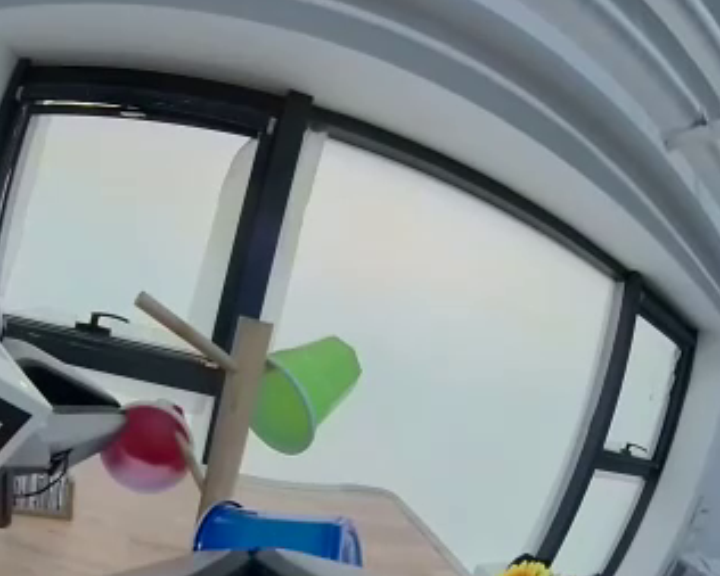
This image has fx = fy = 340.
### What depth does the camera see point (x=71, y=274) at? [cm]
85 cm.

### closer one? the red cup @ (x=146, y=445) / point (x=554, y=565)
The red cup @ (x=146, y=445).

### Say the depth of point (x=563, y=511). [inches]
57 in.

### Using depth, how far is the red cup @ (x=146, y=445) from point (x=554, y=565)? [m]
2.11 m.

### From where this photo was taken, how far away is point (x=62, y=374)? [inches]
7 in.

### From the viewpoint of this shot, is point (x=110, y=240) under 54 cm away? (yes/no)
No.

